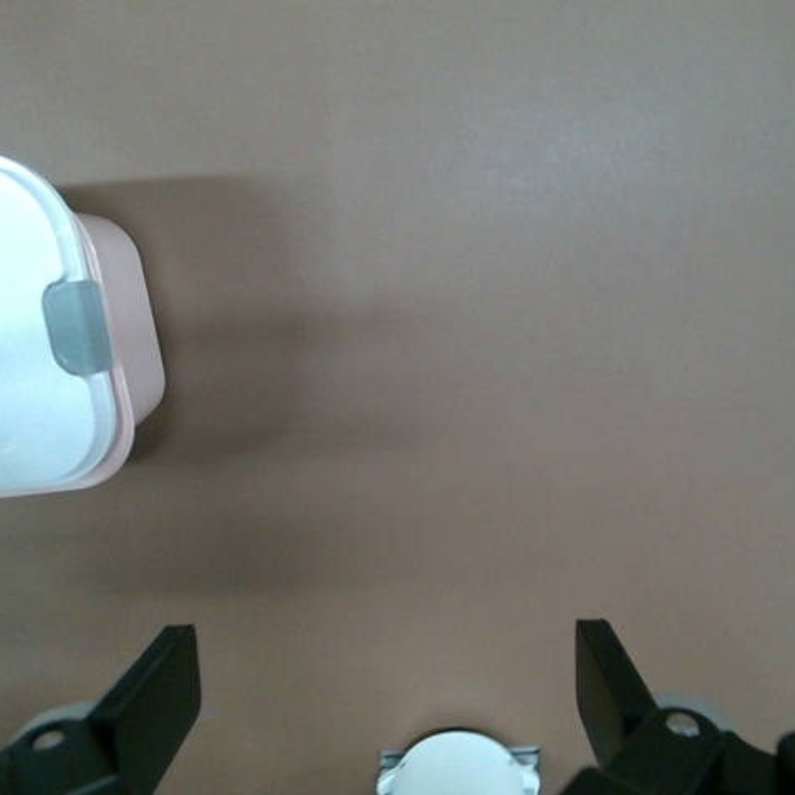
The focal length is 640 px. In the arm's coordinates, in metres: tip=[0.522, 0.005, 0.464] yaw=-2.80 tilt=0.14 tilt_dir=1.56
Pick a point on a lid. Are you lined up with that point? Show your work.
Lid: pixel (9, 406)
Spot straight below the gripper: (438, 341)
Offset right in the picture ≈ -0.320 m
Offset up in the picture ≈ -0.021 m
Picture right, in the arm's axes = (cos(yaw), sin(yaw)) = (cos(-2.80), sin(-2.80)) = (-0.942, -0.335)
Picture up, in the arm's axes = (-sin(yaw), cos(yaw)) = (0.335, -0.942)
Move = offset right × picture right + offset up × picture up = -0.320 × (-0.942, -0.335) + (-0.021) × (0.335, -0.942) = (0.294, 0.127) m
Goal = tip + move = (0.522, 0.005) + (0.294, 0.127) = (0.816, 0.132) m
Length of the move = √(0.294² + 0.127²) = 0.320 m
Lined up (within 0.02 m)? 0.320 ≥ 0.02, so no
